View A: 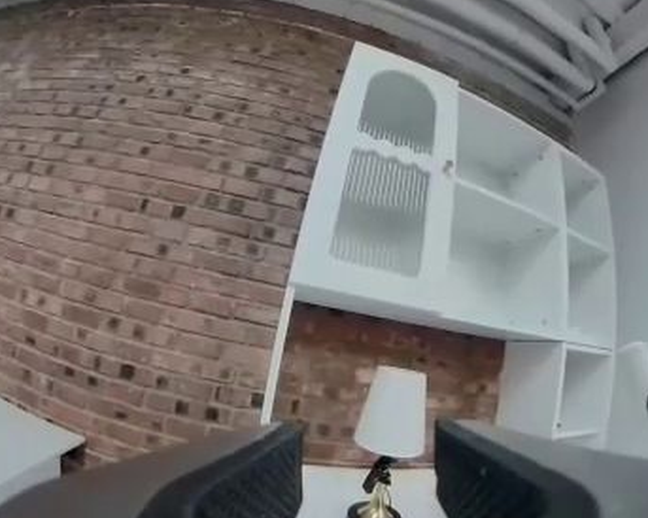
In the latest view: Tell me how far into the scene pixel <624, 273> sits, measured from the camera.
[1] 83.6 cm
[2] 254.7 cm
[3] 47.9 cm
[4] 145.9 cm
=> 1
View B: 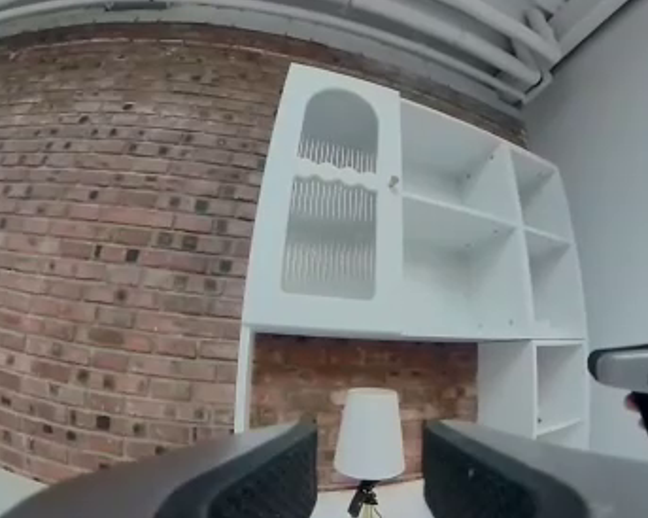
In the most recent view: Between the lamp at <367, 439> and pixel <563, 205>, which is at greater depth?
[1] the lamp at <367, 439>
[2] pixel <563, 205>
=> 2
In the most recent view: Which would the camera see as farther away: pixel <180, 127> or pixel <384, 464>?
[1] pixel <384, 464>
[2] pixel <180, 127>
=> 2
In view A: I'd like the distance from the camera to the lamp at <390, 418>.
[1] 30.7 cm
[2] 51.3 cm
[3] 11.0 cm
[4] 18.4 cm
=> 2
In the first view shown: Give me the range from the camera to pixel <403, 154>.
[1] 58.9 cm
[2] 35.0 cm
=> 1
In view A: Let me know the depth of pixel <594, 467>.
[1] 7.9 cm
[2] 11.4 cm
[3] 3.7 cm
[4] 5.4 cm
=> 3
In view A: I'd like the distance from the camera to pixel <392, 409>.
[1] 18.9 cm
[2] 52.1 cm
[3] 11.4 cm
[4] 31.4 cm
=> 2
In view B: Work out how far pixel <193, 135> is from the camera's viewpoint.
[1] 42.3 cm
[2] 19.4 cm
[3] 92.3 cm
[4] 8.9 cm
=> 3
